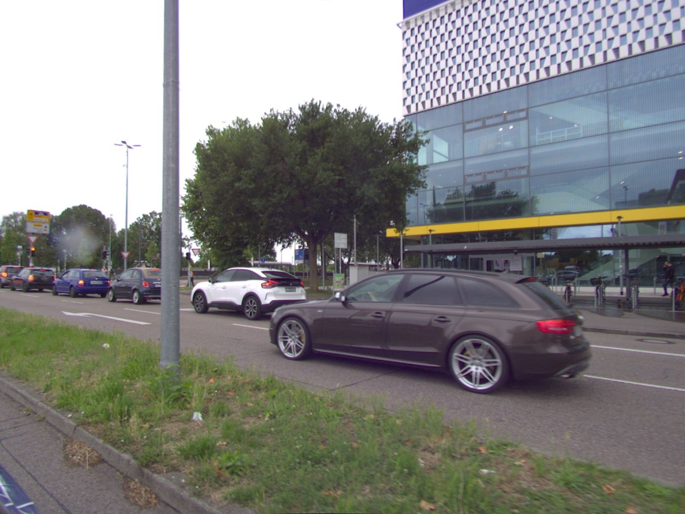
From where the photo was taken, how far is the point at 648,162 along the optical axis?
2854 cm

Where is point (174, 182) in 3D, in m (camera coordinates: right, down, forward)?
(-1.76, -0.76, 4.42)

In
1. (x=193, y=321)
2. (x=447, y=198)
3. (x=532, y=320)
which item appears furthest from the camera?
(x=447, y=198)

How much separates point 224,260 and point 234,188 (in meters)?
22.9

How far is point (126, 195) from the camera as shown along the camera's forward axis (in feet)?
145

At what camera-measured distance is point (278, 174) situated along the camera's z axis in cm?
2089

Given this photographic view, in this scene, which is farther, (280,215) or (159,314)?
(280,215)

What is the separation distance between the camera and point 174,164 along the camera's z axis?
14.4ft

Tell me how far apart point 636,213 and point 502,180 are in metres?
9.10

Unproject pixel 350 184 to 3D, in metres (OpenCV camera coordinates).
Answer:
(0.38, -3.62, 22.07)

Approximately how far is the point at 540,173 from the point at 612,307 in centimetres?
3128

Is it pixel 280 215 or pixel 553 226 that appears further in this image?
pixel 553 226

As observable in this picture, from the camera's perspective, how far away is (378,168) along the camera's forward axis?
2187 centimetres

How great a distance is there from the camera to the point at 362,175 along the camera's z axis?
24031 millimetres

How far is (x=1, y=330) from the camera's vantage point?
8308mm

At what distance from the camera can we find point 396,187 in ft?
70.4

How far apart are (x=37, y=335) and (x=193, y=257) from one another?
33873 millimetres

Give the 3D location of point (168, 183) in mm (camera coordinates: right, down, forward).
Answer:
(-1793, -740, 4338)

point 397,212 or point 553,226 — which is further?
point 553,226

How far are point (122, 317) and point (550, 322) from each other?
37.4 feet

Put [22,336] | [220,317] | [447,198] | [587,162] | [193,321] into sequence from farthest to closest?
[447,198]
[587,162]
[220,317]
[193,321]
[22,336]

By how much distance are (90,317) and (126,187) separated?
37.0 m

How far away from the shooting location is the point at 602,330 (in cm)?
433
